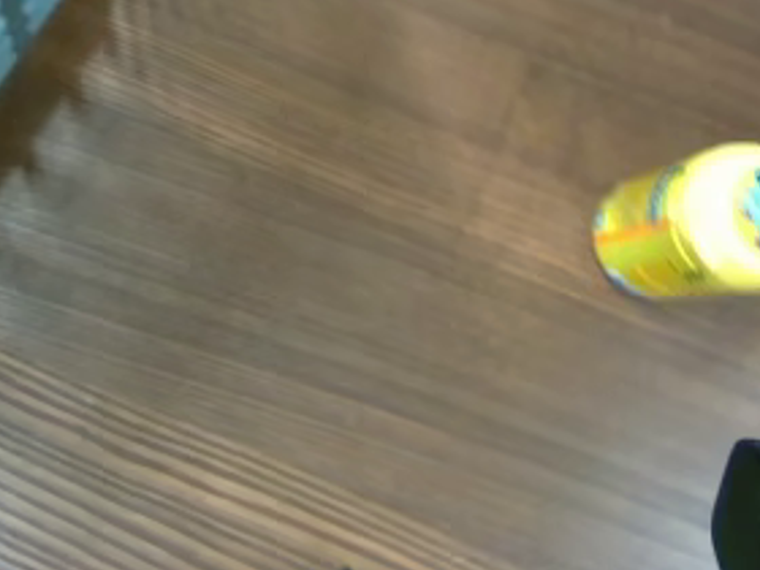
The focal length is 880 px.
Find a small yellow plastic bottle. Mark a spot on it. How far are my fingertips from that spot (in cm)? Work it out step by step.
Where the fingertips would meet: at (269, 489), depth ≈ 9.5 cm
Small yellow plastic bottle: at (707, 226), depth ≈ 33.1 cm
Ahead = object depth - fingertip depth = 33.1 - 9.5 = 23.6 cm
Right of the fingertips ≈ 16.3 cm
Down from the fingertips ≈ -1.5 cm
Straight-line distance = √(ahead² + right² + down²) = √(23.6² + 16.3² + (-1.5)²) = 28.7 cm
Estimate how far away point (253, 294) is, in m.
0.397
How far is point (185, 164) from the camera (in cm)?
40.5
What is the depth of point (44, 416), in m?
0.377
